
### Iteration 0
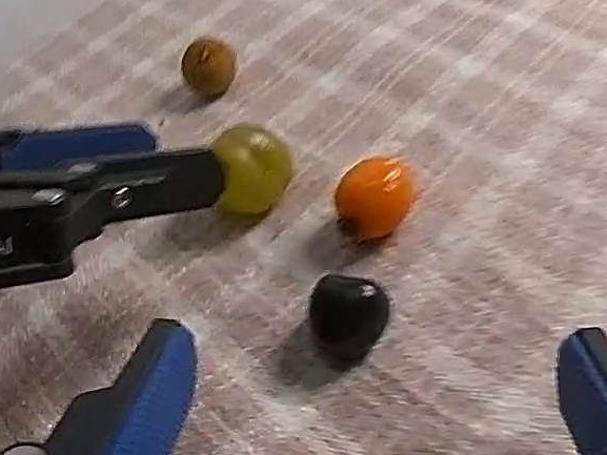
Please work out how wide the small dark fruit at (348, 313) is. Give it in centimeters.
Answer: 2.2
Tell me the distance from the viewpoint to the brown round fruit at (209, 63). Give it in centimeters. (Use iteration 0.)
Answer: 27.6

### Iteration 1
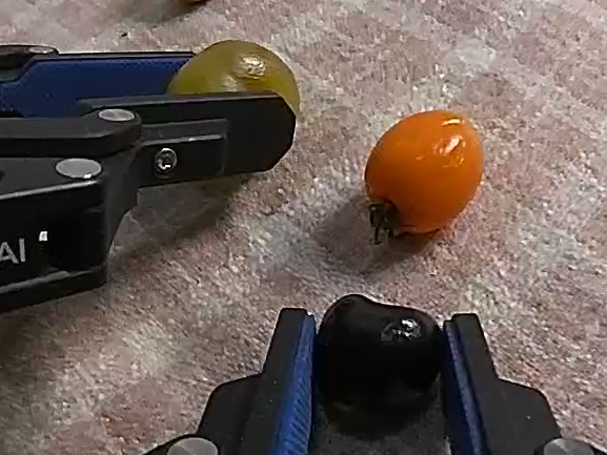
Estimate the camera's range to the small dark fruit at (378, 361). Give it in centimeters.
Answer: 11.3
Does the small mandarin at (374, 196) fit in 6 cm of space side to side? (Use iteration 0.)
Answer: yes
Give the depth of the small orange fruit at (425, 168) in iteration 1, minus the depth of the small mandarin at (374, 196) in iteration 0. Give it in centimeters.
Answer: -7.0
